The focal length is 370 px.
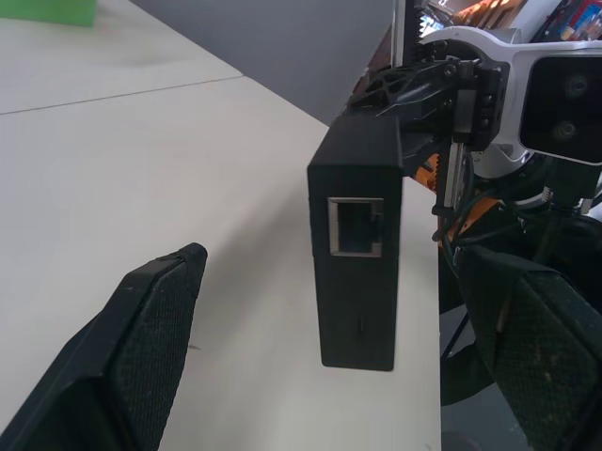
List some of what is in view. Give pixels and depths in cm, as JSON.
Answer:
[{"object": "small black box", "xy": [356, 283], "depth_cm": 8.4}]

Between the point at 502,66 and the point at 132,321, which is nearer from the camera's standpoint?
the point at 132,321

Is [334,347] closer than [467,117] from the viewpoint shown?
Yes

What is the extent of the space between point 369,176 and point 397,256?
1.9cm

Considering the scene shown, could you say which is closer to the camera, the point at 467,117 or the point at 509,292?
the point at 509,292

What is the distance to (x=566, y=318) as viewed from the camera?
0.06 metres

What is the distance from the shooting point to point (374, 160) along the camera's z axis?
0.07 meters

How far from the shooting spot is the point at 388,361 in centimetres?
9.4

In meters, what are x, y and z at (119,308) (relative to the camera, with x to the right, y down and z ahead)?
(-0.032, 0.015, 0.066)

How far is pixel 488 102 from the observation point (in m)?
0.14

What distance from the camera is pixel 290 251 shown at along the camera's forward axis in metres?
0.34

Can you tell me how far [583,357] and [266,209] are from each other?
0.32 m

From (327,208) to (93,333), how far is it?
0.05 m

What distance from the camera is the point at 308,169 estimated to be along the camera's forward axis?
0.249 feet

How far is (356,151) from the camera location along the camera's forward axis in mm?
81

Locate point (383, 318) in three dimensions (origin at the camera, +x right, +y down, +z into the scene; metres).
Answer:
(0.020, 0.022, 0.088)

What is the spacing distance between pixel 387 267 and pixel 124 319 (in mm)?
53

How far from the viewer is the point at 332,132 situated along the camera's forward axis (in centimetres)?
9.6
